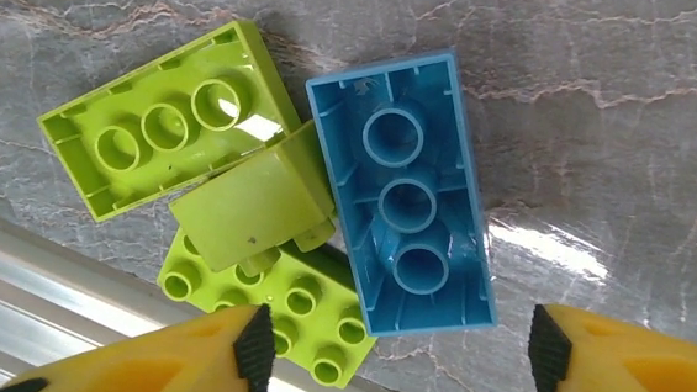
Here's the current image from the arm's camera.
Taking the lime green lego at pixel (185, 117) as the reference point, is the blue brick at pixel (390, 118) to the right or to the left in the picture?

right

In the robot's view, is the blue brick at pixel (390, 118) wider than 4.4 cm? Reply YES or NO.

NO

